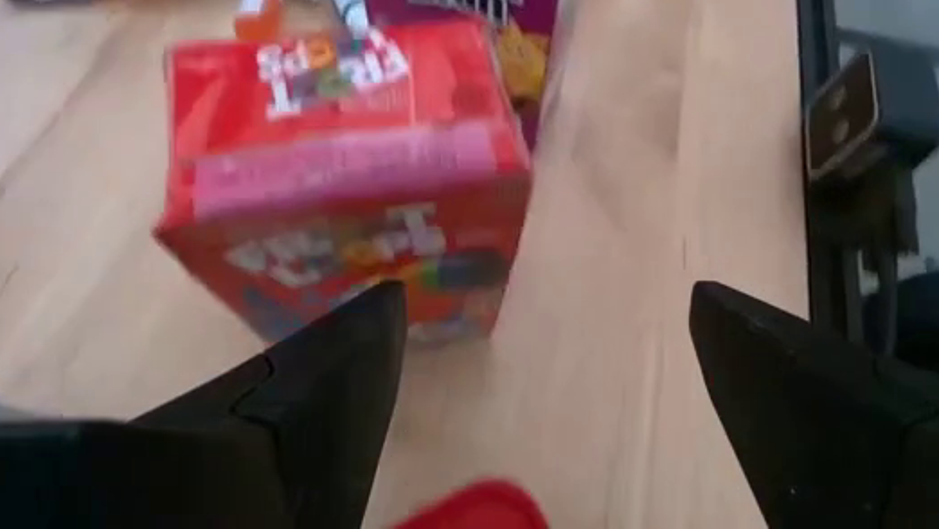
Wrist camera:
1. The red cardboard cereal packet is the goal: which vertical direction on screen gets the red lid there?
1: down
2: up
2
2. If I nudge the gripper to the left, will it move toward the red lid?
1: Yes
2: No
1
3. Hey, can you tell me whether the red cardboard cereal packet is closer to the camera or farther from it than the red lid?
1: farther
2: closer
2
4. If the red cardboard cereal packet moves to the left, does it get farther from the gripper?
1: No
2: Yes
2
